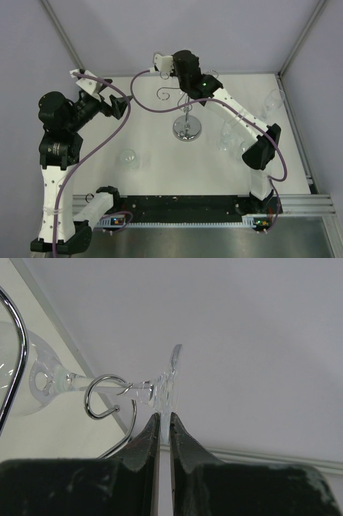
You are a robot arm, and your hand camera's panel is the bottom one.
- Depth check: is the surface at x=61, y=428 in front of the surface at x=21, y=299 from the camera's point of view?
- No.
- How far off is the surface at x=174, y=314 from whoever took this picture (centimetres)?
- About 42.3 cm.
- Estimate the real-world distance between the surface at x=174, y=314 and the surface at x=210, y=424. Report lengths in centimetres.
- About 36.8 cm.
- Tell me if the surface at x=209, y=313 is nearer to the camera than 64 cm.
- Yes.
